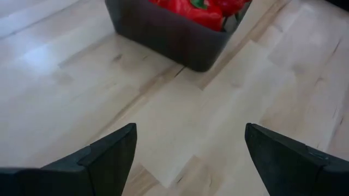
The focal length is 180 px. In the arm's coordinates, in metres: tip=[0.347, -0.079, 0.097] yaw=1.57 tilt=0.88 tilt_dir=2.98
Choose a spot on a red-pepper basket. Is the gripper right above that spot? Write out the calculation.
Red-pepper basket: pixel (162, 33)
Going straight down, the gripper lands at: (168, 162)
Offset right in the picture ≈ -0.017 m
Offset up in the picture ≈ 0.156 m
Picture right, in the arm's axes = (cos(yaw), sin(yaw)) = (cos(1.57), sin(1.57)) = (0.001, 1.000)
Picture up, in the arm's axes = (-sin(yaw), cos(yaw)) = (-1.000, 0.001)
Move = offset right × picture right + offset up × picture up = -0.017 × (0.001, 1.000) + 0.156 × (-1.000, 0.001) = (-0.156, -0.017) m
New position = tip + move = (0.347, -0.079) + (-0.156, -0.017) = (0.191, -0.096) m
Length of the move = √((-0.156)² + (-0.017)²) = 0.157 m
Lined up (within 0.02 m)? 0.157 ≥ 0.02, so no
